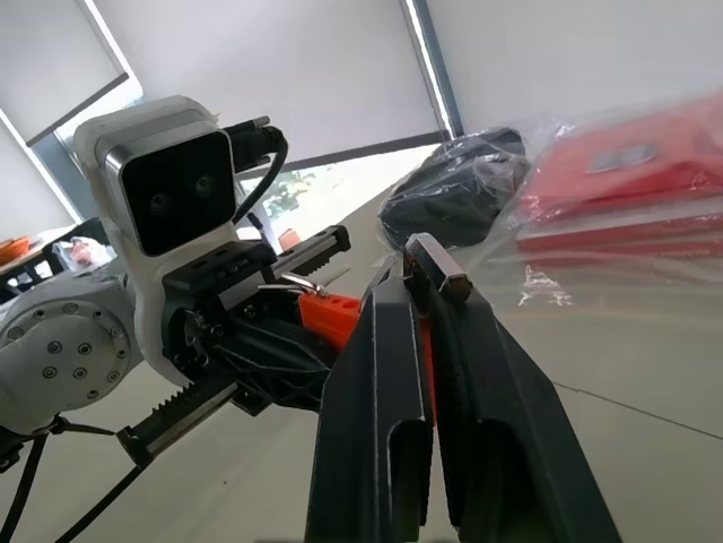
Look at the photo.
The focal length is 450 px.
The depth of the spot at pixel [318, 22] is 879 mm.
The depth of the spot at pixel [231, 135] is 179 mm.
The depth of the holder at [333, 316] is 129 mm.
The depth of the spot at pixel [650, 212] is 381 mm.
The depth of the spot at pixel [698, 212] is 367 mm.
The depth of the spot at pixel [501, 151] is 631 mm.
